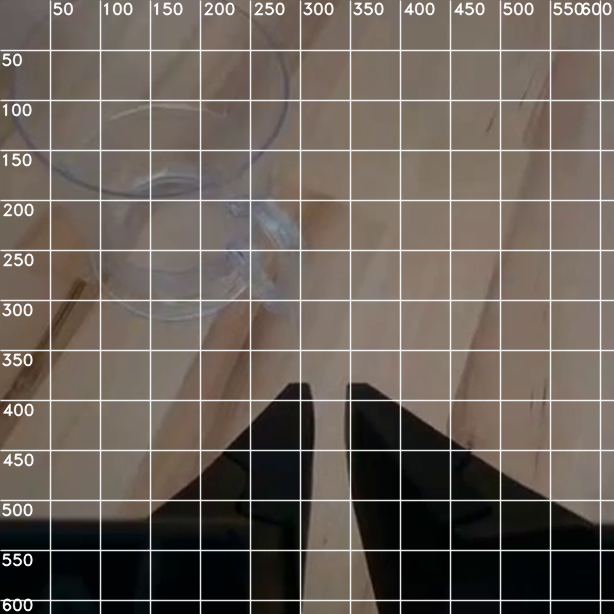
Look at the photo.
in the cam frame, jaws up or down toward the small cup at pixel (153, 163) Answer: up
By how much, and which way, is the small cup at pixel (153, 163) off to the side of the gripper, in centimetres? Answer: 6.4 left
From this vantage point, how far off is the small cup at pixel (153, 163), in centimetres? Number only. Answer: 23.5
